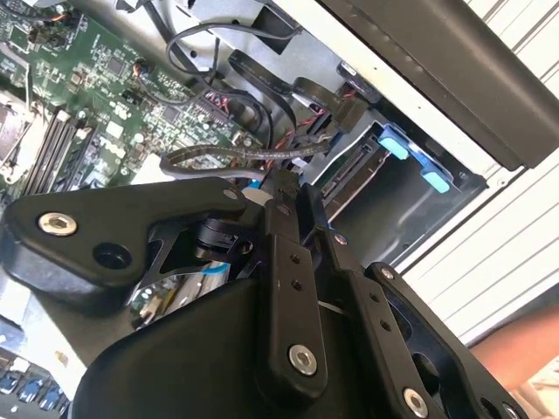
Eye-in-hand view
Operator: Can you measure the point at (144, 166) to the point at (281, 268)?
[A] 28.5 cm [B] 50.0 cm [C] 153.7 cm [D] 87.6 cm
Robot: A
Operator: Is it the point at (281, 268) or the point at (54, 383) that's farther from the camera?
[A] the point at (54, 383) [B] the point at (281, 268)
Robot: A
Operator: How far apart, point to point, are the point at (54, 383) and the point at (470, 159)?
[A] 23.3 cm [B] 40.2 cm
Robot: B
Operator: Depth-wise, which is further back, the point at (44, 154) or the point at (517, 142)?
[A] the point at (517, 142) [B] the point at (44, 154)
Robot: B
Operator: In the actual world, the point at (337, 120) is how far from the point at (44, 154)?
[A] 6.0 cm [B] 30.7 cm [C] 17.8 cm [D] 10.3 cm
Robot: B
Operator: Which of these is closer to the viewer: the point at (144, 166) or the point at (470, 159)?
[A] the point at (470, 159) [B] the point at (144, 166)
Robot: A
Operator: From where this photo was taken, how far away is the point at (337, 120)?
[A] 22.8 cm [B] 8.7 cm [C] 5.4 cm [D] 14.1 cm
Robot: D
